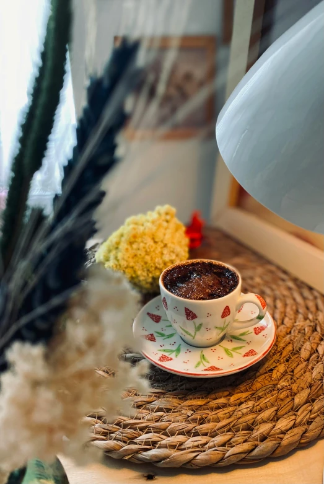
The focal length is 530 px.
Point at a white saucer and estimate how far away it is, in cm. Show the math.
Location: (202, 357)
Edges: (134, 335), (271, 347)
Span in pixels = √((271 - 134)² + (347 - 335)²) = 138 px
True span ≈ 11.1 cm
Distance from the camera = focal length · true span / span in pixels = 530 · 11.1 / 138 = 42.6 cm
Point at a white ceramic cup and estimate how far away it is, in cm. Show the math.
Location: (209, 312)
Edges: (165, 311), (266, 311)
Span in pixels = 266 - 165 = 101 px
True span ≈ 7.9 cm
Distance from the camera = focal length · true span / span in pixels = 530 · 7.9 / 101 = 41.5 cm
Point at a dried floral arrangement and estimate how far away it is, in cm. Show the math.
Location: (146, 247)
Edges: (110, 268), (182, 224)
Span in pixels = √((182 - 110)² + (268 - 224)²) = 84 px
True span ≈ 7.8 cm
Distance from the camera = focal length · true span / span in pixels = 530 · 7.8 / 84 = 49.2 cm
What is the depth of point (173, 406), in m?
0.398
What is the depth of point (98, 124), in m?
0.253
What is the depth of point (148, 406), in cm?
39.8
